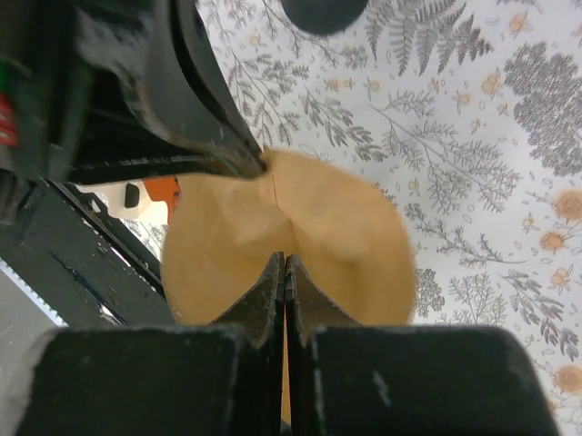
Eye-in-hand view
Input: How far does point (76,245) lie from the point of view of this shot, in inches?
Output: Close to 16.6 in.
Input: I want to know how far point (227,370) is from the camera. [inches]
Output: Close to 1.3 in.
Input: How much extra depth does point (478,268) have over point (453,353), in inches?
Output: by 13.0 in
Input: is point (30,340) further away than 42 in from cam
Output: No.
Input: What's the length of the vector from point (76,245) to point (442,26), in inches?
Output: About 18.3 in.
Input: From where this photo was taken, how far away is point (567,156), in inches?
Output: It's about 13.4 in away.
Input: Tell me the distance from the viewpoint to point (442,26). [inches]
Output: The camera is 13.6 in from point (442,26).
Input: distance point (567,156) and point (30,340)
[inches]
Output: Around 25.1 in.
